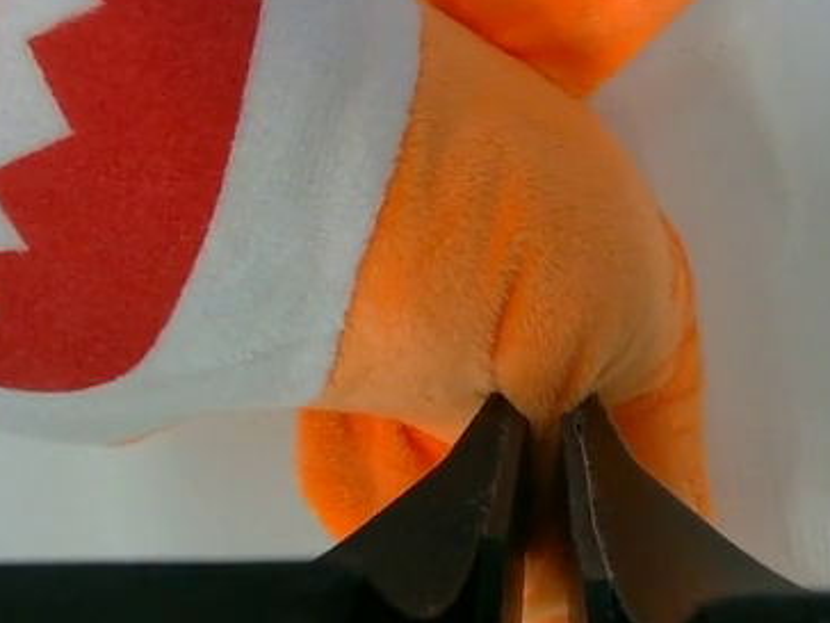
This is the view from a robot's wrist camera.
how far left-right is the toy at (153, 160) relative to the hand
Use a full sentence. To line the gripper up with the toy at (153, 160), it needs to move 50 mm left.
